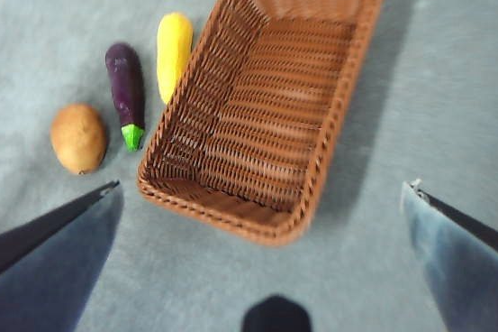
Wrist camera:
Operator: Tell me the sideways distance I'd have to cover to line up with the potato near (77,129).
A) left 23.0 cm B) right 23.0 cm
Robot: A) left 23.0 cm
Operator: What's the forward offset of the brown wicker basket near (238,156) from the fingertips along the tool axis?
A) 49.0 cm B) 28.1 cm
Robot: B) 28.1 cm
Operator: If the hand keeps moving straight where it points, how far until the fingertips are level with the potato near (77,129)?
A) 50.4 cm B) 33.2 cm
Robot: B) 33.2 cm
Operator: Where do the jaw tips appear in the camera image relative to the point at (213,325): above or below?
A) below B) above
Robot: B) above
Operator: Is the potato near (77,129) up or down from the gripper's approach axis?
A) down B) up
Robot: A) down
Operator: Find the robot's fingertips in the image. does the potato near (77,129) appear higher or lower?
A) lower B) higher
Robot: B) higher
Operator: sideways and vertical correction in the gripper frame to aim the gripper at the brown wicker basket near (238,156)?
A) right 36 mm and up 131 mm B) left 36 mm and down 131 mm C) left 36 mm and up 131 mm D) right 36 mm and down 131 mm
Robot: B) left 36 mm and down 131 mm
